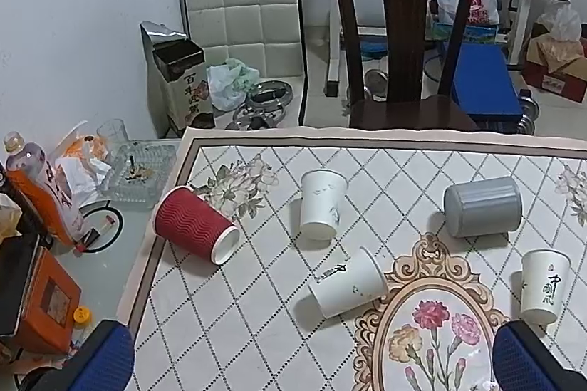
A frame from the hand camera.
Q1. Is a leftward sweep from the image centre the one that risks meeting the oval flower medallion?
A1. no

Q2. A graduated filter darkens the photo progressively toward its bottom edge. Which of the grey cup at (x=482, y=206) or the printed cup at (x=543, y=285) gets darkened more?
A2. the printed cup

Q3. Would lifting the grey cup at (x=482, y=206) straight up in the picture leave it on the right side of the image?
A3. yes

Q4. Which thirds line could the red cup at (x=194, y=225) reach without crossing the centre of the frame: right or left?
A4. left

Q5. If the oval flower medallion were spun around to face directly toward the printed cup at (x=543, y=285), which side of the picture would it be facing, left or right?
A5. right

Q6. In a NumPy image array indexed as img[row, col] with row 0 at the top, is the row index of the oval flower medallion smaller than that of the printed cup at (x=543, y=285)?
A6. no

